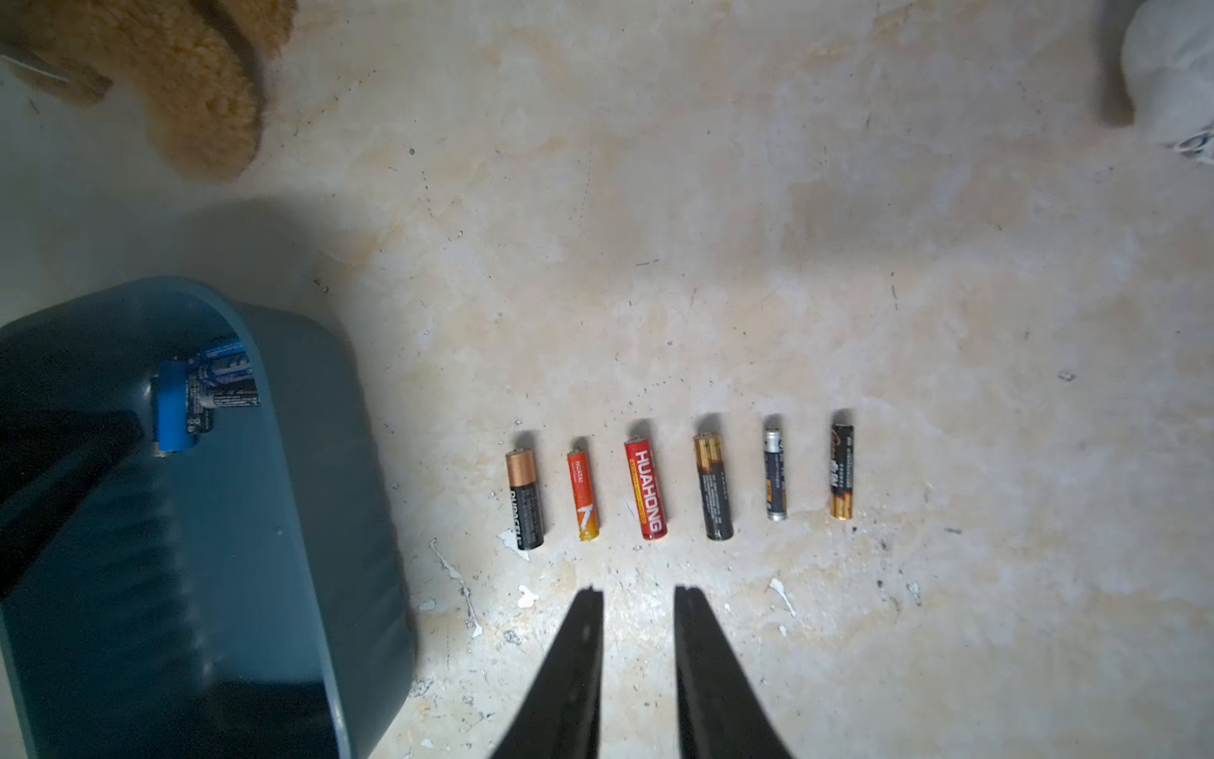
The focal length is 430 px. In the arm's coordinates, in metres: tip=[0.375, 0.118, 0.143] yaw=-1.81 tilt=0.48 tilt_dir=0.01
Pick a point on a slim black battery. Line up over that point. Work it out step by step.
Slim black battery: at (710, 462)
Spot straight below the gripper: (660, 476)
Error right in the picture ≈ 0.025 m
Error up in the picture ≈ 0.009 m
Picture right, in the arm's axes = (cos(yaw), sin(yaw)) = (cos(-1.81), sin(-1.81)) = (-0.237, -0.972)
Picture up, in the arm's axes = (-sin(yaw), cos(yaw)) = (0.972, -0.237)
Move = error right * picture right + error up * picture up = 0.025 * (-0.237, -0.972) + 0.009 * (0.972, -0.237) = (0.003, -0.026) m
Goal = tip + move = (0.375, 0.118) + (0.003, -0.026) = (0.378, 0.092) m
Length of the move = sqrt(0.003^2 + (-0.026)^2) = 0.026 m
Lined up already (within 0.02 m)? 0.026 >= 0.02, so no
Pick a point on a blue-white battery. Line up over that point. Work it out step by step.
Blue-white battery: at (225, 370)
Spot straight below the gripper: (660, 476)
Error right in the picture ≈ -0.245 m
Error up in the picture ≈ 0.050 m
Picture right, in the arm's axes = (cos(yaw), sin(yaw)) = (cos(-1.81), sin(-1.81)) = (-0.237, -0.972)
Picture up, in the arm's axes = (-sin(yaw), cos(yaw)) = (0.972, -0.237)
Move = error right * picture right + error up * picture up = -0.245 * (-0.237, -0.972) + 0.050 * (0.972, -0.237) = (0.107, 0.226) m
Goal = tip + move = (0.375, 0.118) + (0.107, 0.226) = (0.482, 0.344) m
Length of the move = sqrt(0.107^2 + 0.226^2) = 0.250 m
Lined up already (within 0.02 m)? 0.250 >= 0.02, so no
